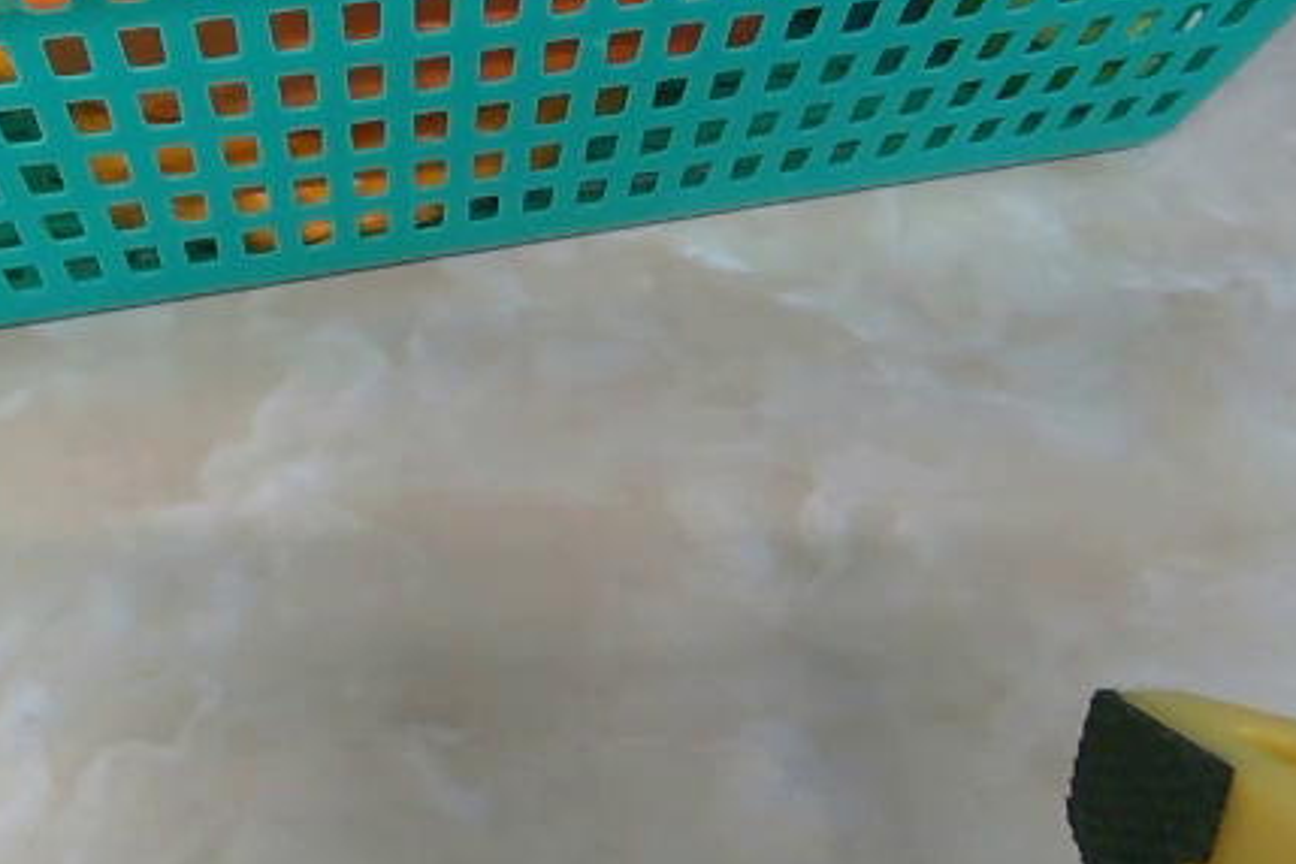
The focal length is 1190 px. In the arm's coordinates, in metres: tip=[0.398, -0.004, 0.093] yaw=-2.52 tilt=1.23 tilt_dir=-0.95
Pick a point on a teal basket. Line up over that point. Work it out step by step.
Teal basket: at (527, 52)
Where the gripper would land: below the image
Gap right in the image ≈ 0.004 m
Gap up in the image ≈ 0.123 m
Image right, in the arm's axes = (cos(yaw), sin(yaw)) = (cos(-2.52), sin(-2.52)) = (-0.813, -0.582)
Image up, in the arm's axes = (-sin(yaw), cos(yaw)) = (0.582, -0.813)
Move = gap right × image right + gap up × image up = 0.004 × (-0.813, -0.582) + 0.123 × (0.582, -0.813) = (0.068, -0.102) m
Target = tip + move = (0.398, -0.004) + (0.068, -0.102) = (0.466, -0.106) m
Length of the move = √(0.068² + (-0.102)²) = 0.123 m
Lined up before the move (within 0.02 m)? 0.123 ≥ 0.02, so no
